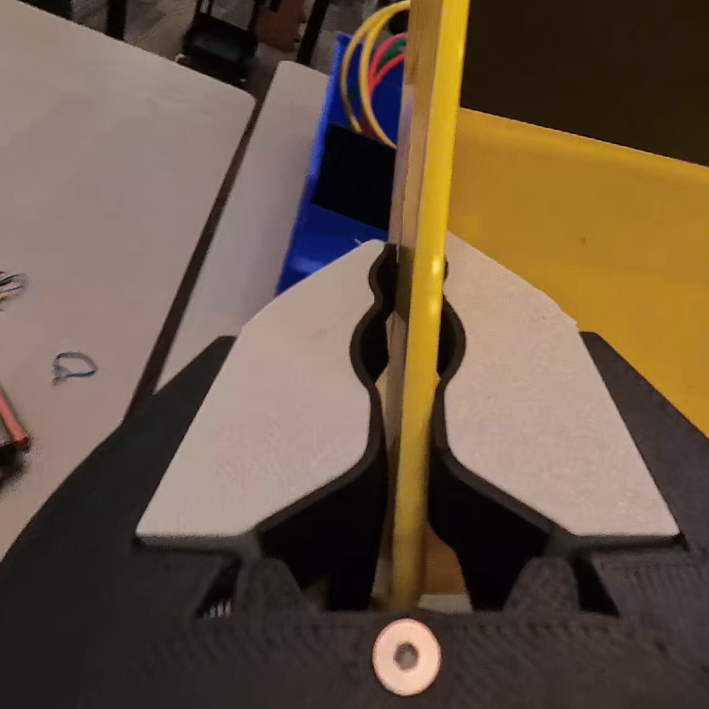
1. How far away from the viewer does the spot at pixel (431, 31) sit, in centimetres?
10.2 centimetres
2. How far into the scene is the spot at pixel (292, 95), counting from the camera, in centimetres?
57.2 centimetres
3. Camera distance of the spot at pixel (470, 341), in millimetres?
91 millimetres
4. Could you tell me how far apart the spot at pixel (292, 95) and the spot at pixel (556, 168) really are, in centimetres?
47.0 centimetres
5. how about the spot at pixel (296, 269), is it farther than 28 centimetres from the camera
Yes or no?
yes
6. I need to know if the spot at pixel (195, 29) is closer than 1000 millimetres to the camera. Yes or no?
no
